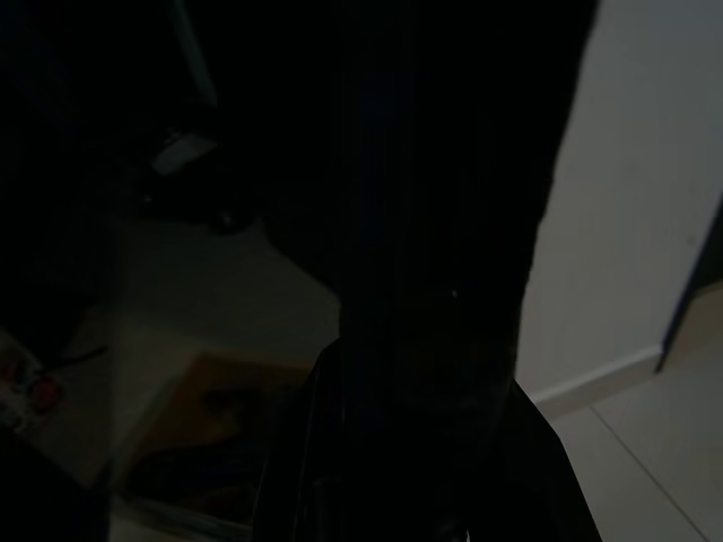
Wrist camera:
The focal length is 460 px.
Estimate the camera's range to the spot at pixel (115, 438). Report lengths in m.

About 0.938 metres

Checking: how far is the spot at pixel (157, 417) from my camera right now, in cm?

About 78.9 centimetres

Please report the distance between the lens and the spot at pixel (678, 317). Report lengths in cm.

About 76.9 centimetres

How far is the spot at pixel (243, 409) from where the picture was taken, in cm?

About 83.0 centimetres

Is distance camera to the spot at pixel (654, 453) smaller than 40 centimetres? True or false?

False

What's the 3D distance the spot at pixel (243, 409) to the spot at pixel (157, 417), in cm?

About 14.4 centimetres

